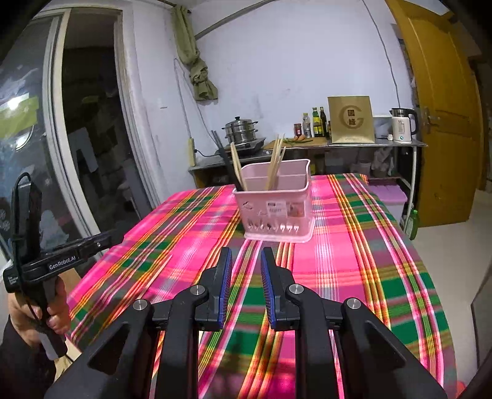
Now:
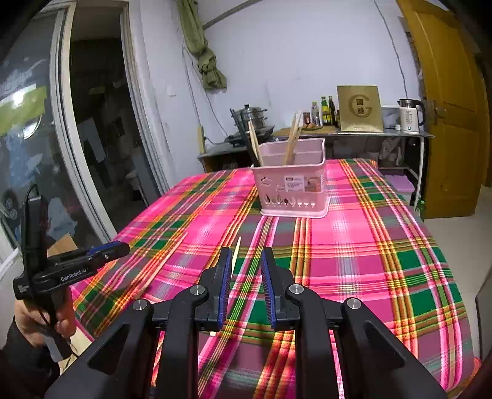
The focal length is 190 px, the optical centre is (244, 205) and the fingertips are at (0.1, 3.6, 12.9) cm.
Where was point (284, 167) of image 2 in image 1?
[266, 192]
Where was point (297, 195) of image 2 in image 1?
[280, 220]
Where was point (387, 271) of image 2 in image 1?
[369, 301]
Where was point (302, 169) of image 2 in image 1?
[284, 194]
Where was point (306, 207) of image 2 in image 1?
[289, 232]
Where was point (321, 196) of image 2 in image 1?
[305, 221]
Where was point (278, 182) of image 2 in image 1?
[260, 207]
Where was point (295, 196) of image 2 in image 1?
[278, 221]
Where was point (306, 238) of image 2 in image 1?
[288, 264]
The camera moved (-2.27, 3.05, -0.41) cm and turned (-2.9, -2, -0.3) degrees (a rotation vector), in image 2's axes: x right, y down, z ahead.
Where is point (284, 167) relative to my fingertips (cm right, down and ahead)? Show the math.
Same point in image 1: (266, 192)
Lens distortion: too large to triangulate
Depth by eye: about 33.7 cm
Right of the camera: about 7.3 cm
Down from the camera: about -7.1 cm
Offset = (right, down, depth) - fingertips = (7.3, -7.1, 33.7) - (0.1, 3.6, 12.9) = (7.2, -10.7, 20.8) cm
If I closed now, would that point be between the fingertips? no
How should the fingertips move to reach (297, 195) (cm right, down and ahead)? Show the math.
Same point in image 1: (280, 220)
Lens distortion: small
Without the rotation = (280, 220) rotated by (2.9, 2, 0.3) degrees = (287, 211)
Shift in y = 211 - 195 = 16 px
Pixels from centre = 211 - 205 = 6 px
Depth = (focal length * move down - pixels from centre * move ahead) / shift = (190 * 3.05 - 6 * (-0.41)) / 16 = (579.5 - (-2.46)) / 16 = 581.96 / 16 = 36.4 cm
Right of the camera: about 10.3 cm
Down from the camera: about -2.0 cm
Offset = (right, down, depth) - fingertips = (10.3, -2.0, 36.4) - (0.1, 3.6, 12.9) = (10.2, -5.6, 23.5) cm
If I closed now, would that point be between the fingertips? no
